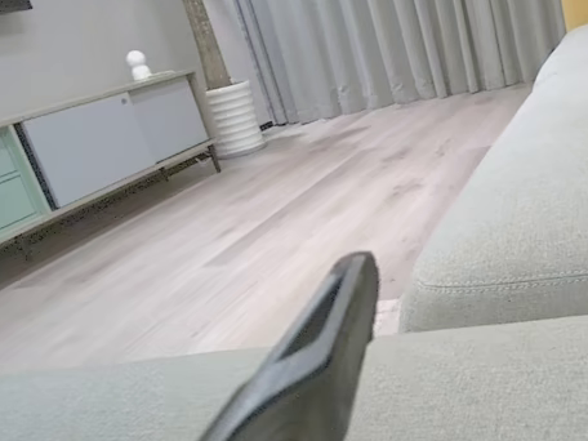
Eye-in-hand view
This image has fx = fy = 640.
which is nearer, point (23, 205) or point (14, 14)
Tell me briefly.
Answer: Closer: point (23, 205)
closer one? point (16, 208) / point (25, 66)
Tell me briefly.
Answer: Point (16, 208) is the nearer one.
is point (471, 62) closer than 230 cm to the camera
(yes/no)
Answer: No
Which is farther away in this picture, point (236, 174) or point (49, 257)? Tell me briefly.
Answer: Point (236, 174) is deeper.
